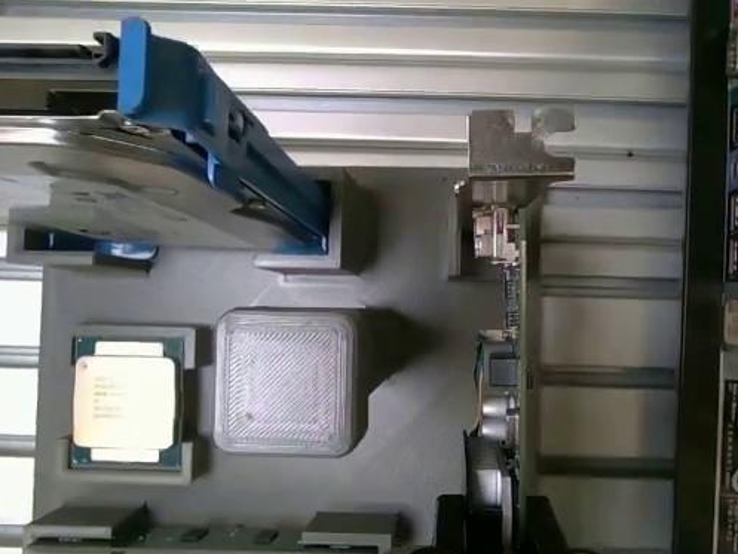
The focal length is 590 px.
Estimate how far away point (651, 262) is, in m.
0.258
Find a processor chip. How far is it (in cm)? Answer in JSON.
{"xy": [126, 401], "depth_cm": 23.9}
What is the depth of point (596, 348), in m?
0.258
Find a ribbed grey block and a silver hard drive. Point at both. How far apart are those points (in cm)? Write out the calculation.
Ribbed grey block: pixel (288, 382), depth ≈ 11.2 cm
Silver hard drive: pixel (107, 178), depth ≈ 13.4 cm
Difference in the image plane ≈ 6.5 cm
Depth difference = 13.4 − 11.2 = 2.2 cm
Straight-line distance = √(difference in the image plane² + depth difference²) = √(6.5² + 2.2²) = 6.9 cm
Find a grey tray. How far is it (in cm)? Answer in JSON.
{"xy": [403, 268], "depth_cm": 25.5}
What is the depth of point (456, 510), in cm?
12.2
